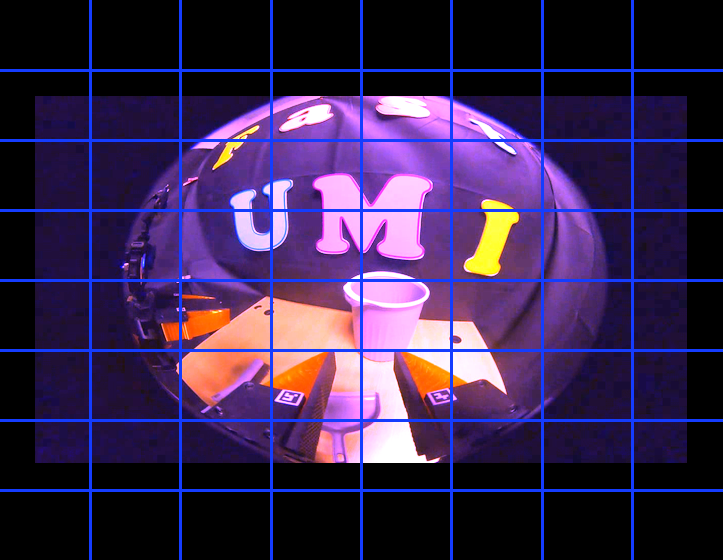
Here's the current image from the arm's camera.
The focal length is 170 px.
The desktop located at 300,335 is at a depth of 0.508m.
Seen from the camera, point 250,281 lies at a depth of 0.610m.
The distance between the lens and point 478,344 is 0.438m.
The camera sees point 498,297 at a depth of 0.472m.
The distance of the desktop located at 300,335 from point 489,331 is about 0.803m.
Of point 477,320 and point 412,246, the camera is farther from point 477,320.
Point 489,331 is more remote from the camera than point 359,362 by 0.140m.
